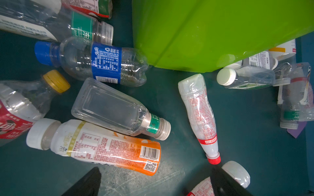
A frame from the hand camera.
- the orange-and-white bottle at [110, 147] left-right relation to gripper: left
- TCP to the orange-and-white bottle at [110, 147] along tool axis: 2 inches
